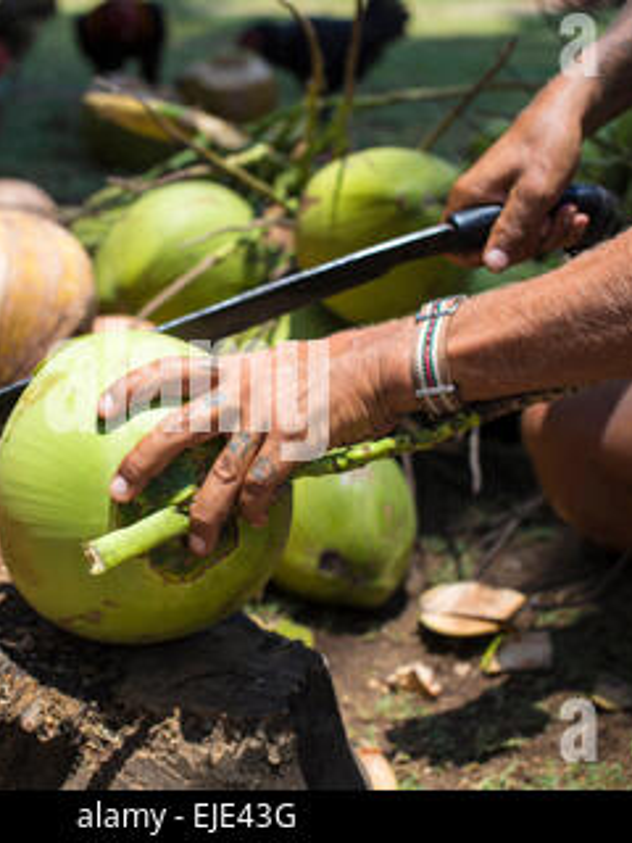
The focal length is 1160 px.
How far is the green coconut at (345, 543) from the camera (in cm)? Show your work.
Opposite edges: (373, 462), (373, 609)
Actual size ≈ 29.3 cm
Size in pixels = 609 − 462 = 147 px
Distance = focal length × actual size / size in pixels = 1160 × 29.3 / 147 = 231.2 cm
